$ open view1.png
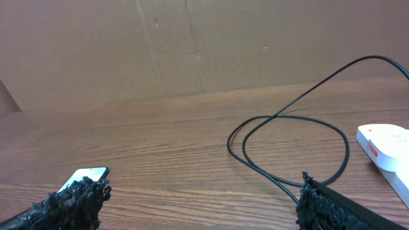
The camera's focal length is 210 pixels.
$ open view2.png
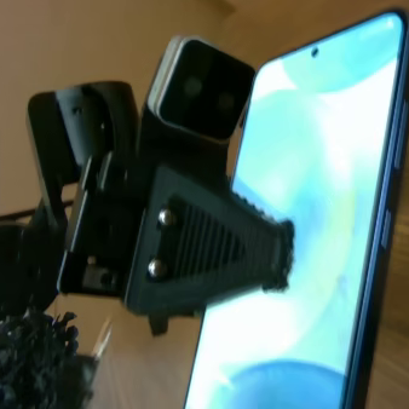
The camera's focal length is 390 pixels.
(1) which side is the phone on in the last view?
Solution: Right
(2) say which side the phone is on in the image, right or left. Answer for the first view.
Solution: Left
